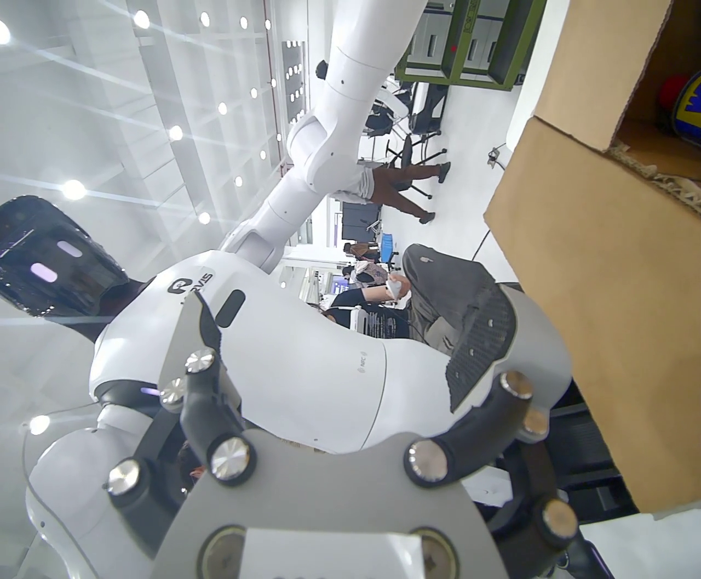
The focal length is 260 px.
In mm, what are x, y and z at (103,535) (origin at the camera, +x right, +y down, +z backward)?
(-245, 263, -237)

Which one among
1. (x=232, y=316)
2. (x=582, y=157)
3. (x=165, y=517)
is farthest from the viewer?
(x=232, y=316)

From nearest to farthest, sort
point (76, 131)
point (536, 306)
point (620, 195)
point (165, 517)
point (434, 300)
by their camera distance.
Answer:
point (165, 517), point (536, 306), point (620, 195), point (434, 300), point (76, 131)

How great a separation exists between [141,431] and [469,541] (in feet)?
1.32

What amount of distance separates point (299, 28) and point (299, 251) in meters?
4.73

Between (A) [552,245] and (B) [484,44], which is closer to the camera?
(A) [552,245]

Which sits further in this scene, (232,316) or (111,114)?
(111,114)

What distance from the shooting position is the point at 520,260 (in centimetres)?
23.8

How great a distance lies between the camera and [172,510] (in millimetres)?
59

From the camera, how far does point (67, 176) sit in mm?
2892

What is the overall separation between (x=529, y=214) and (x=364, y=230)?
5.52m

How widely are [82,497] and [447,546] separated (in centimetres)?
38.5

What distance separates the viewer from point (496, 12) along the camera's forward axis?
4.230 feet

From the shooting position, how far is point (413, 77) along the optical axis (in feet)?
4.47

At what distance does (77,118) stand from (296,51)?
4511 mm

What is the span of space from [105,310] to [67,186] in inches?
156.25

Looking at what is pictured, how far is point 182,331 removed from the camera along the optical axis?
3.72 inches

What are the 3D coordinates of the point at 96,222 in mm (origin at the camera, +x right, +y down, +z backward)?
(-3203, -771, -3297)

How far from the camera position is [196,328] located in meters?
0.09

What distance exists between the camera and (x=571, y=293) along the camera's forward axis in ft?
0.59

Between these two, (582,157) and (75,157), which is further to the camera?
(75,157)

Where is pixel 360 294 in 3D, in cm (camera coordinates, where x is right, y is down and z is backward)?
(9.7, 7.1, -136.6)

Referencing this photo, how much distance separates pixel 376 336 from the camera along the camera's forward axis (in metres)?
1.13
